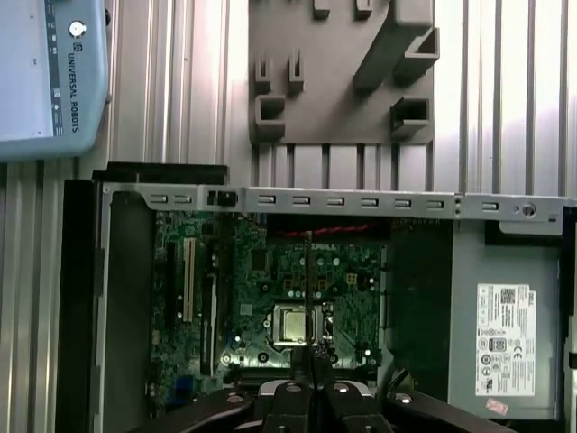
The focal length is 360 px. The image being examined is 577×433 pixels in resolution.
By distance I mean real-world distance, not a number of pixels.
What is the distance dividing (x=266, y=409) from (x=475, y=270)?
7.74 inches

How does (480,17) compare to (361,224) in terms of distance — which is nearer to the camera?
(361,224)

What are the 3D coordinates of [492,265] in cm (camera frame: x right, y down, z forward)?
(14.3, 3.1, 24.8)

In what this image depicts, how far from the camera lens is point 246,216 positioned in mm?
383

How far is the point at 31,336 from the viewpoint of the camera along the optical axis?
1.273 ft

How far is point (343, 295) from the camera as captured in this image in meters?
0.387

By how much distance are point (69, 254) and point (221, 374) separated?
0.728 feet

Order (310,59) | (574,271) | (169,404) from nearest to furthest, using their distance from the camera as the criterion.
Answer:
1. (574,271)
2. (169,404)
3. (310,59)

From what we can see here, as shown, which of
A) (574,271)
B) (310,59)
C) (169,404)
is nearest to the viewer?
(574,271)

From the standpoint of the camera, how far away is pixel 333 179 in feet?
1.317

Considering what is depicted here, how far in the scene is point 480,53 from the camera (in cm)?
41.0

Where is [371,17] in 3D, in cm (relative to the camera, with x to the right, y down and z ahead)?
(9.5, -23.0, 39.9)

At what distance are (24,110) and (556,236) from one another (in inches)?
18.95

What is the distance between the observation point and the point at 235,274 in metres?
0.381

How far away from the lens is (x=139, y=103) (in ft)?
1.301

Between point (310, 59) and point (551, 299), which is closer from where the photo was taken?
point (551, 299)

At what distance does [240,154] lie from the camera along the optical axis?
1.310 ft

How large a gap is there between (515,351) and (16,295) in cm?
47.8

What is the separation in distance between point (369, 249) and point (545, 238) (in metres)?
0.174

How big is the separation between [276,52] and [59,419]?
0.379 meters

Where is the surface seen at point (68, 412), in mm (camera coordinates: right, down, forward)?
(-137, 120, 222)

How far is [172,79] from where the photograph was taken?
0.398 metres

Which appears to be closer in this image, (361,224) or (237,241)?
(361,224)
